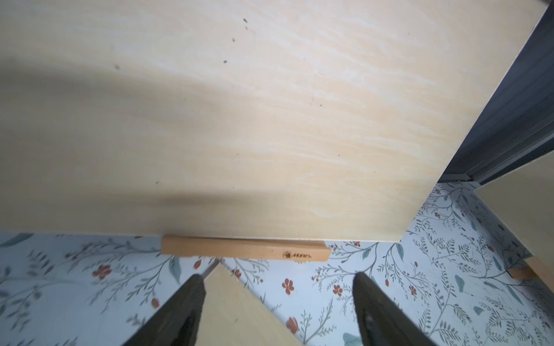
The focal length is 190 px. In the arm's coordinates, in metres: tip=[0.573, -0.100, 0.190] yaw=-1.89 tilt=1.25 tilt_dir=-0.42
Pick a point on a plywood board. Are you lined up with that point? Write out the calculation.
Plywood board: at (237, 321)
Spot straight below the gripper: (232, 332)
Gap right in the image ~ 0.003 m
Gap up in the image ~ 0.009 m
Image right, in the arm's axes = (cos(yaw), sin(yaw)) = (cos(-1.89), sin(-1.89)) = (-0.314, -0.949)
Image up, in the arm's axes = (-sin(yaw), cos(yaw)) = (0.949, -0.314)
Move = gap right * image right + gap up * image up = 0.003 * (-0.314, -0.949) + 0.009 * (0.949, -0.314) = (0.008, -0.006) m
Target = tip + move = (0.573, -0.100) + (0.008, -0.006) = (0.581, -0.106) m
Distance to move = sqrt(0.008**2 + (-0.006)**2) = 0.010 m
Lined up (within 0.02 m)? 0.010 < 0.02, so yes
